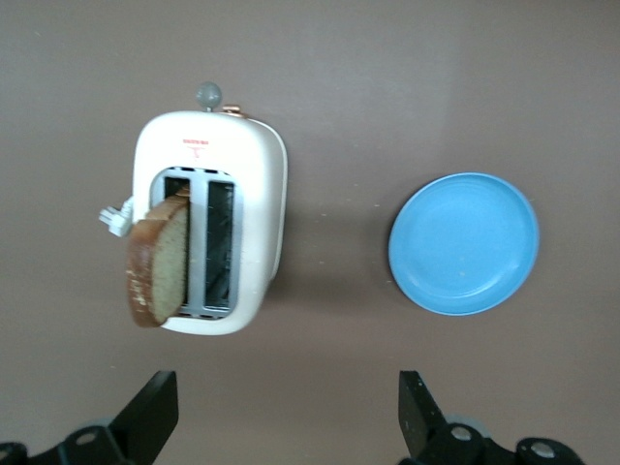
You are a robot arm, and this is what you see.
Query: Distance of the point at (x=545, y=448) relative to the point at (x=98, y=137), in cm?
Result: 56.0 cm
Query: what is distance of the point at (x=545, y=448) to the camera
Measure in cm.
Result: 9.4 cm
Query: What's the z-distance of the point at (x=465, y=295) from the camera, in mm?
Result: 533 mm
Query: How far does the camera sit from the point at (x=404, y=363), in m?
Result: 0.571 m
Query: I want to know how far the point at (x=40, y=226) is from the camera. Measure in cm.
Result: 52.4 cm
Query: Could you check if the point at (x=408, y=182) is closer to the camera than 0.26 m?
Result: No
